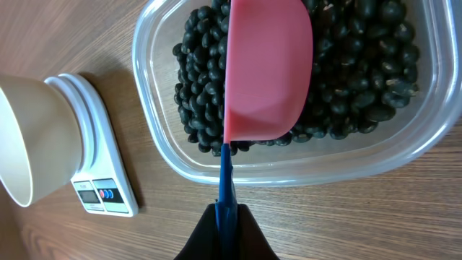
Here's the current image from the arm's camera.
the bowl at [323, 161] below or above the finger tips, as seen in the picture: above
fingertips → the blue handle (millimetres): 21
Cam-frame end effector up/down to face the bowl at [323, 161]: up
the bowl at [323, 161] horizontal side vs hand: right
